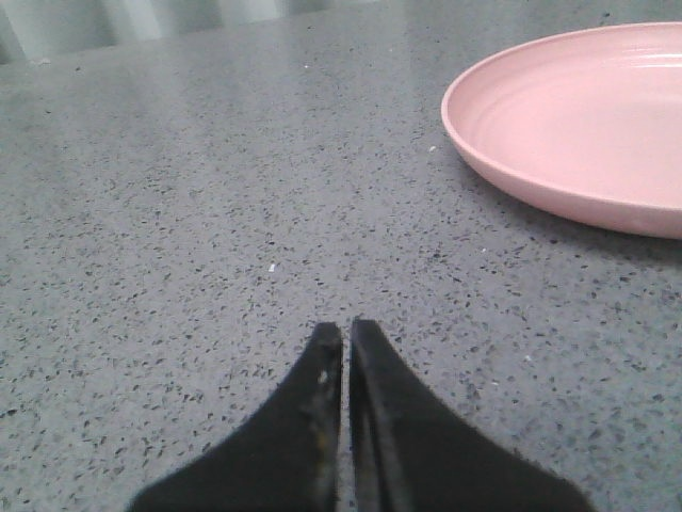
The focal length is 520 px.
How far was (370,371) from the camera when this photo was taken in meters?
0.09

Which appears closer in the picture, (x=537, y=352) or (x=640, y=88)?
(x=537, y=352)

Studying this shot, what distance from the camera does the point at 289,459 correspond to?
6.1 cm

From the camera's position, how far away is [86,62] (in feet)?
1.87

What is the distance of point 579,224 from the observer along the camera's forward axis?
8.52 inches

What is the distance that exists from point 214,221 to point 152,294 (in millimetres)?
55

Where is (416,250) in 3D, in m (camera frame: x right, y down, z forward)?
(0.031, 0.006, 0.219)

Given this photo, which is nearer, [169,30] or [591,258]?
[591,258]

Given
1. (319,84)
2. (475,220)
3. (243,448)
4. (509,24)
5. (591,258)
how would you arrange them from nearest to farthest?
(243,448), (591,258), (475,220), (319,84), (509,24)

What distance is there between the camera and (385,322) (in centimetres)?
18.7

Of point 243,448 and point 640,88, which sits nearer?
point 243,448

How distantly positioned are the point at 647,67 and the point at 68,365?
0.34 metres

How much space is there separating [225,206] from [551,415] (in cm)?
18.3

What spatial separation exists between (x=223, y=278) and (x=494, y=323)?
11.1 cm

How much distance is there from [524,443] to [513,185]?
0.10 meters

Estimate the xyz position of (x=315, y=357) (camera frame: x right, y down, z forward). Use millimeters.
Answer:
(-5, 22, 93)

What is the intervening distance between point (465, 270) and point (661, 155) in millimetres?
121

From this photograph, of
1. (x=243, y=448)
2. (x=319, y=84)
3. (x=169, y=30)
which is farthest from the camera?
(x=169, y=30)

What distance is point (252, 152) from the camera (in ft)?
1.06

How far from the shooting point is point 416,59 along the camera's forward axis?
425 millimetres

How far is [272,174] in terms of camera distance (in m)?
0.29

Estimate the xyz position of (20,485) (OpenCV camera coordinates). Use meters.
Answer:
(-0.094, 0.073, 0.154)

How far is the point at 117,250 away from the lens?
252 mm
